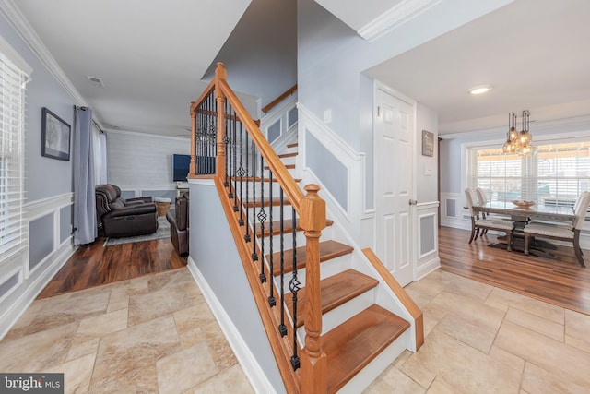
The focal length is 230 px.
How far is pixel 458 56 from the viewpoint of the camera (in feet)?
5.79

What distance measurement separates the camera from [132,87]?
3707 millimetres

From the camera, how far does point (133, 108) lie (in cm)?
478

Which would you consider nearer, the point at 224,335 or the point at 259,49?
the point at 224,335

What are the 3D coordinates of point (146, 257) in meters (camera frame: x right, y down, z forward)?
(-2.09, 0.85, 3.28)

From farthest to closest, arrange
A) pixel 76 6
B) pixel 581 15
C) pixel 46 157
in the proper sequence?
pixel 46 157 > pixel 76 6 > pixel 581 15

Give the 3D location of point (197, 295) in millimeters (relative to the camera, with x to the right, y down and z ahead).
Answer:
(-945, 958, 2266)

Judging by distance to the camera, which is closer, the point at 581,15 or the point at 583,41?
the point at 581,15

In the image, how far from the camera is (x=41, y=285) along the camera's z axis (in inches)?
92.7

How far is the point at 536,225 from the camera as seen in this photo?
373cm

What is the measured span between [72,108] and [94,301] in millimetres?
3178

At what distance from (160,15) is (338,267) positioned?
8.84 ft

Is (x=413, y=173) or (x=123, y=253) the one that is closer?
(x=413, y=173)

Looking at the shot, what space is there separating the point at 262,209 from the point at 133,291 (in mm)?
1923

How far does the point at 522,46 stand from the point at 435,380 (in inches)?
89.7

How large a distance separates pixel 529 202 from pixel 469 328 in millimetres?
3577

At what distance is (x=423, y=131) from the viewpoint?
280 centimetres

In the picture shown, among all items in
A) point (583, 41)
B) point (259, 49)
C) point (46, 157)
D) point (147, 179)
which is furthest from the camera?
point (147, 179)

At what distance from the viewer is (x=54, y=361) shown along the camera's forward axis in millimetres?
1440

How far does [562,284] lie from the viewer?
257 cm

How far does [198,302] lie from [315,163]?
175cm

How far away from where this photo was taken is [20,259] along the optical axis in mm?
1985

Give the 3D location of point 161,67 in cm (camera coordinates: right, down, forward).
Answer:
(-175, -169, 306)
